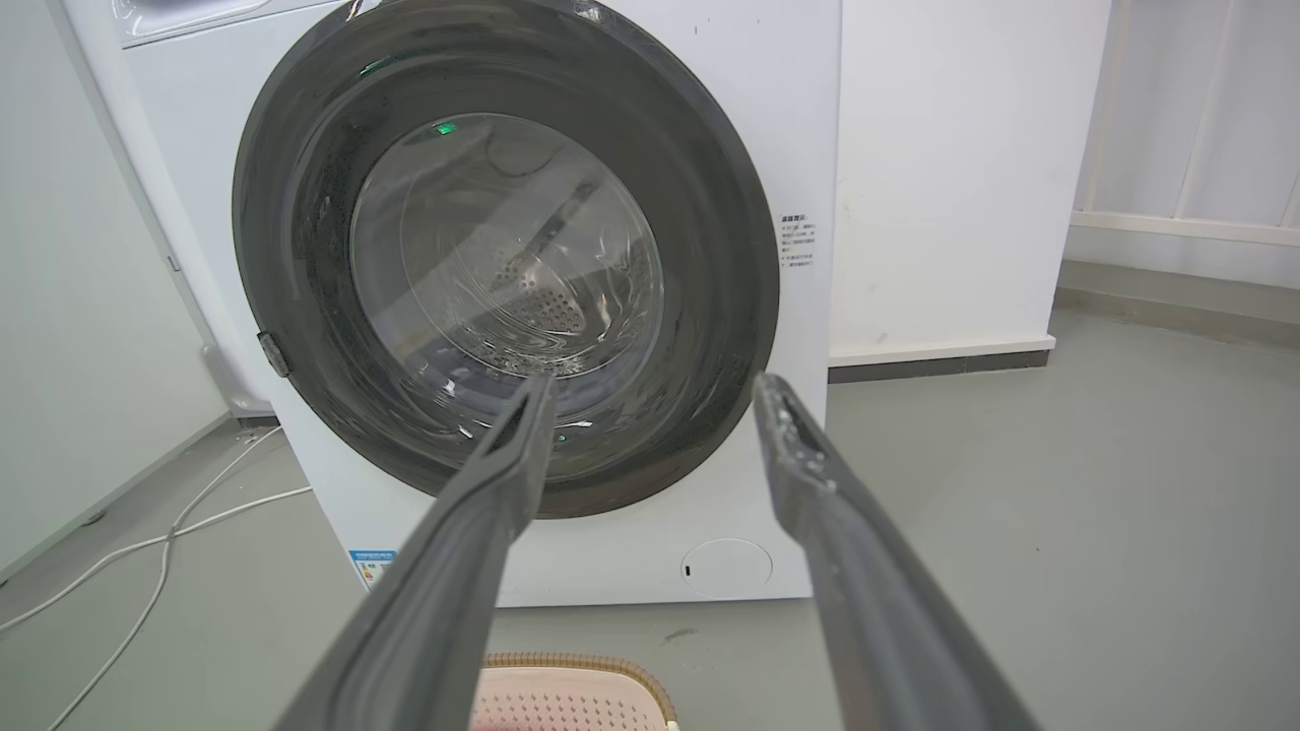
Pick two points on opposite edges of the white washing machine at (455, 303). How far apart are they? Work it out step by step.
True span ≈ 60.4 cm
Opposite edges: (218, 303), (828, 303)
Span in the image = 828 − 218 = 610 px
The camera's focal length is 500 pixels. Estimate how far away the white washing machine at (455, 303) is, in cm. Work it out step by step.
Distance from the camera = focal length × true span ÷ span in the image = 500 × 60.4 ÷ 610 = 49.5 cm
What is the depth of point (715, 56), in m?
0.38
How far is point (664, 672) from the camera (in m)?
0.61
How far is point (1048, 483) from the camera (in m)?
0.81
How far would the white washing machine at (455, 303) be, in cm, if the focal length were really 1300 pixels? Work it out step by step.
Distance from the camera = focal length × true span ÷ span in the image = 1300 × 60.4 ÷ 610 = 128.7 cm
